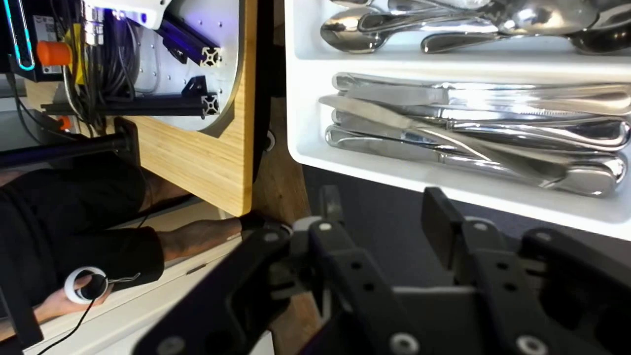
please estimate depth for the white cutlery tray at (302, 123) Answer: 36.5 cm
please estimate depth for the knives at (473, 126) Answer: 28.4 cm
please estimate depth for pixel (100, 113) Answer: 61.9 cm
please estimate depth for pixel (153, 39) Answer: 52.9 cm
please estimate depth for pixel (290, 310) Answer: 179.6 cm
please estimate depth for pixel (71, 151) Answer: 59.5 cm
